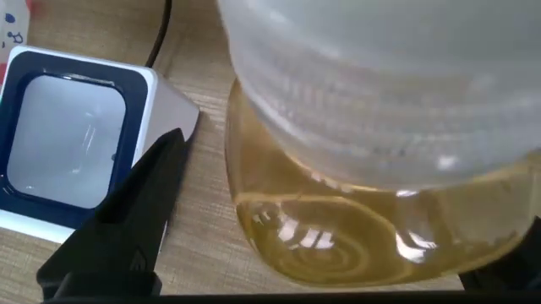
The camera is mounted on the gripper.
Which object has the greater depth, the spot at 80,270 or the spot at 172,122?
spot at 172,122
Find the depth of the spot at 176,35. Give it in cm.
21.3
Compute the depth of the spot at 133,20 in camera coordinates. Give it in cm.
21.7
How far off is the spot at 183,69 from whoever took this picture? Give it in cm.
20.8
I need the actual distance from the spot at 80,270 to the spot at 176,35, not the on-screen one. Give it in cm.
19.2
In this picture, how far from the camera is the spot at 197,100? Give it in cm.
20.4
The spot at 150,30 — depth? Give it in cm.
21.4
